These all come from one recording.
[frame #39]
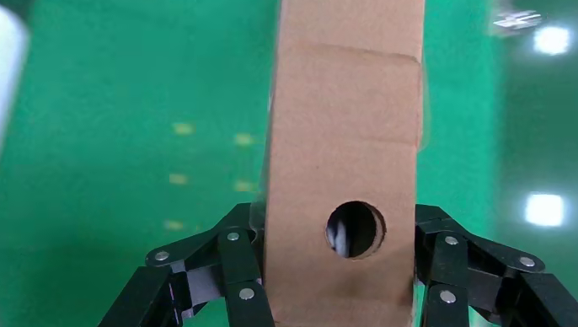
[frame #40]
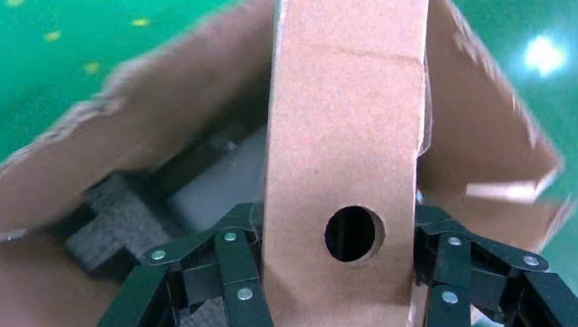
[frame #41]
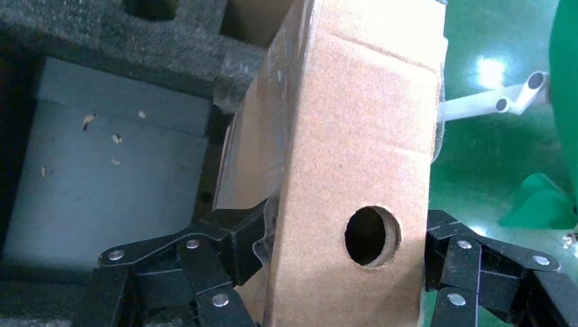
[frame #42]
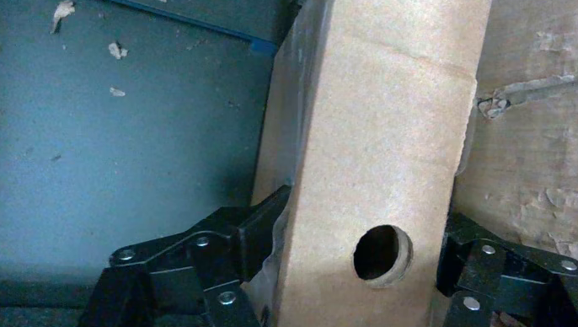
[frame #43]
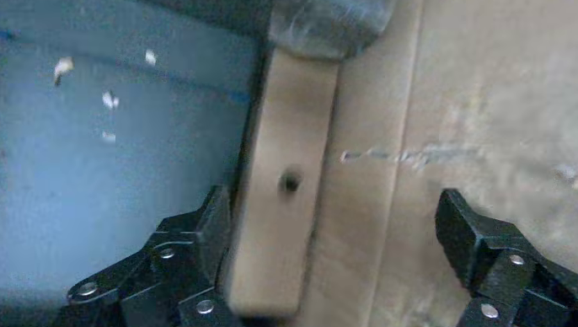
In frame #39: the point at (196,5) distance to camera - 47.0 centimetres
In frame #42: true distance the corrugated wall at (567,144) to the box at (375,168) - 6.2 centimetres
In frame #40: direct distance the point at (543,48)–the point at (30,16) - 68.4 centimetres
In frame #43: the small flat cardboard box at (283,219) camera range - 26.9 centimetres
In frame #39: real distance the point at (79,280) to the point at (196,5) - 34.6 centimetres
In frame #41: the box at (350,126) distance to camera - 11.5 centimetres
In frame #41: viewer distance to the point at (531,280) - 9.6 centimetres
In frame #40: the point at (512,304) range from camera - 10.1 centimetres
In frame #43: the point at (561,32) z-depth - 12.6 centimetres
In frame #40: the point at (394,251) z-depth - 12.1 centimetres
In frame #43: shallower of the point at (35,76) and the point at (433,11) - The point at (433,11)
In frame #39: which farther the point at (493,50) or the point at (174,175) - The point at (493,50)
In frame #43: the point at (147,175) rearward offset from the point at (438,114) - 9.7 centimetres
